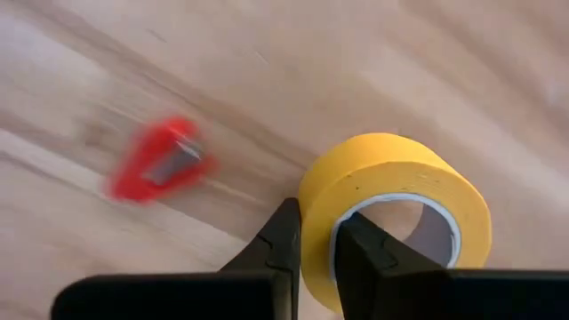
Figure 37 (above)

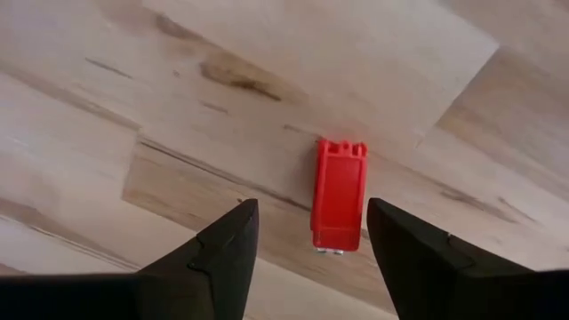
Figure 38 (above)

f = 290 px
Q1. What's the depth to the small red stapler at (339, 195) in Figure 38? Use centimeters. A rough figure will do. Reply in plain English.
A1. Depth: 11 centimeters.

